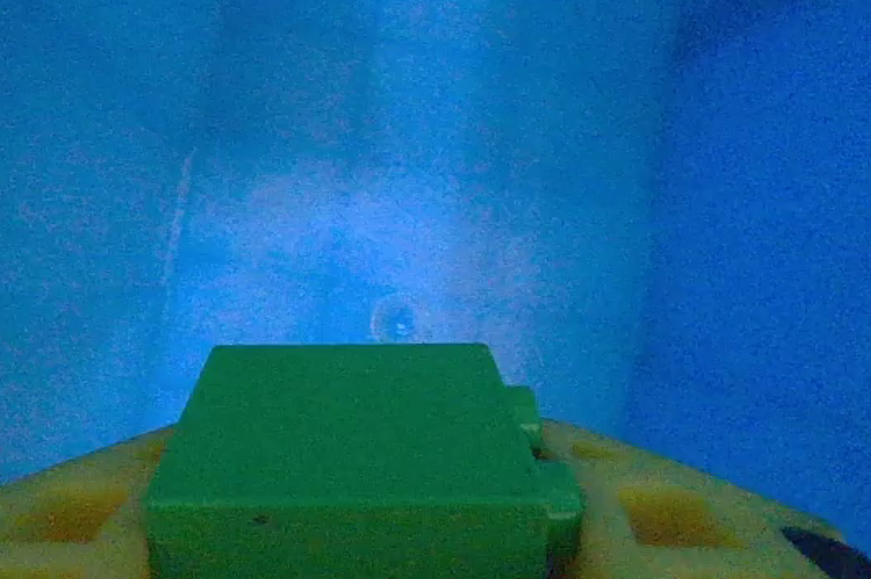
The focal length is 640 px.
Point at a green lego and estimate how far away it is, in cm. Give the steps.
Pixel: (333, 478)
Edges: (153, 480), (573, 480)
Size in the image = 573 - 153 = 420 px
Actual size ~ 4.4 cm
Depth = focal length * actual size / size in the image = 640 * 4.4 / 420 = 6.7 cm
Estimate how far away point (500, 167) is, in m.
0.173
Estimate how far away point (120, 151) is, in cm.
13.0
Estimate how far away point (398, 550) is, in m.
0.060
